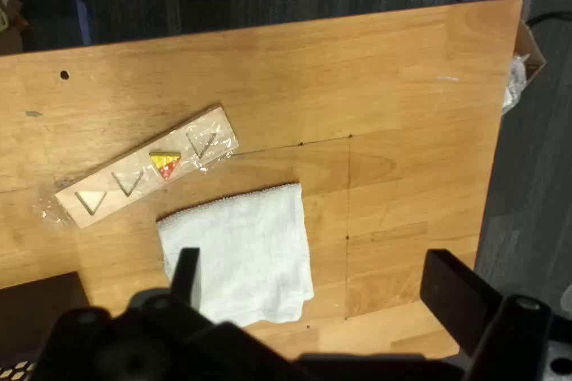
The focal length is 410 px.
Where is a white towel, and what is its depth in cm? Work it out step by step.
Pixel: (246, 229)
Opposite edges: (165, 269), (308, 250)
Apparent size = sqrt((308 - 165)**2 + (269 - 250)**2) = 144 px
Real size ~ 20.4 cm
Distance from the camera = focal length * real size / apparent size = 410 * 20.4 / 144 = 58.1 cm
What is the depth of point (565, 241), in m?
1.940
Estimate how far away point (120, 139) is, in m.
0.478
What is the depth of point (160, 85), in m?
0.463
